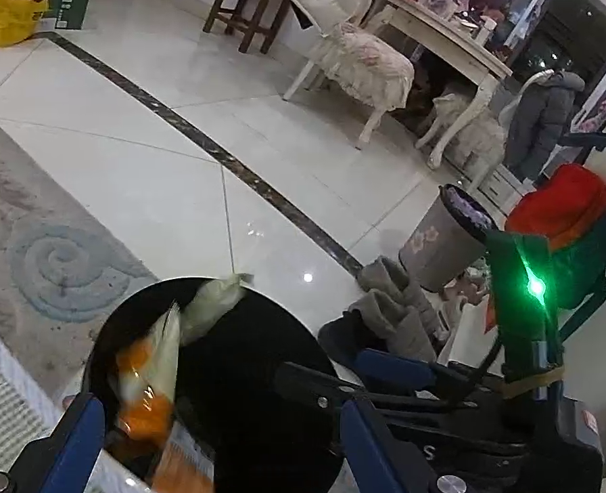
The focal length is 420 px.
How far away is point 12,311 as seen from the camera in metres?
0.610

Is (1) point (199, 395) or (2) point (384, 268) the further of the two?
(2) point (384, 268)

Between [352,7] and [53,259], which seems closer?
[53,259]

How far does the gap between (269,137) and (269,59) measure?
45.50 inches

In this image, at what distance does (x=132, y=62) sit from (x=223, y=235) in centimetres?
108.3

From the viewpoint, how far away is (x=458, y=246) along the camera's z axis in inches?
48.90

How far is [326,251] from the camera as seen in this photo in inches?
48.80

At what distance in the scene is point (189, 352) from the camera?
0.386 metres

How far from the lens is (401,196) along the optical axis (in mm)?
1839

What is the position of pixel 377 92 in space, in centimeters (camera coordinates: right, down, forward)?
(36.1, -70.4, 180.8)

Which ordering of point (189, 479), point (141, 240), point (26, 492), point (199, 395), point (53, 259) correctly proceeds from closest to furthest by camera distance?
1. point (26, 492)
2. point (189, 479)
3. point (199, 395)
4. point (53, 259)
5. point (141, 240)

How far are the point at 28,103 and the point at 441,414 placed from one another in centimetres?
139.2

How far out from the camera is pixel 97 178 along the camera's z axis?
0.971 m

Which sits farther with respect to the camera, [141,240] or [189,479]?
[141,240]

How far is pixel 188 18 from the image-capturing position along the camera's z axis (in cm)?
252.6

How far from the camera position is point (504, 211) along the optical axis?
2753mm

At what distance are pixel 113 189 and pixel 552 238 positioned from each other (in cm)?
97.6

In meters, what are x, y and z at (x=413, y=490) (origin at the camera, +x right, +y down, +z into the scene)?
(0.025, 0.048, 0.072)

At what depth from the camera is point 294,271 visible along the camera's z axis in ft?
3.603

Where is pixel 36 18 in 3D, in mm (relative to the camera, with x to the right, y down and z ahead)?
(-1043, -1023, 1310)

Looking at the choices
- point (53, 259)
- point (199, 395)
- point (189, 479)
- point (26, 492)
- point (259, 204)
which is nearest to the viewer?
point (26, 492)

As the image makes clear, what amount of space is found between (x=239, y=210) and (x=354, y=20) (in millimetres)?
1303

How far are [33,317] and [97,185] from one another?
43.4 centimetres
